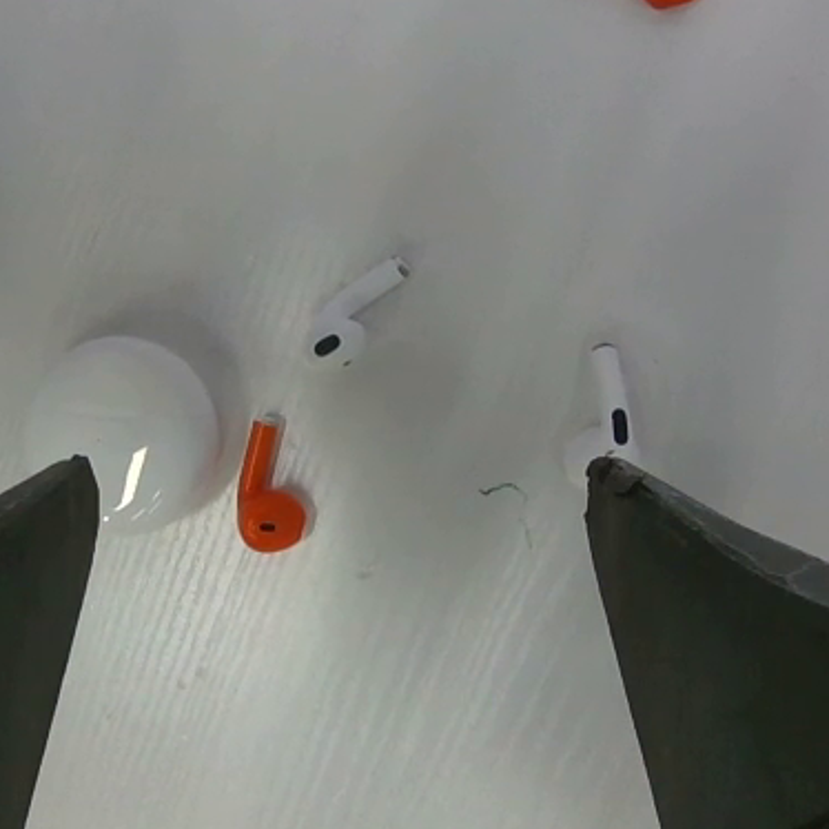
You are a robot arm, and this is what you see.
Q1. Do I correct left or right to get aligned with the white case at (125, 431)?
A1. That's left.

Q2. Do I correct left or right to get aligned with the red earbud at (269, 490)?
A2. That's left.

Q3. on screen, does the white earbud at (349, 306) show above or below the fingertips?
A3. In the camera image, the white earbud at (349, 306) is above the fingertips.

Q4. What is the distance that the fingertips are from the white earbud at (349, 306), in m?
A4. That's about 0.067 meters.

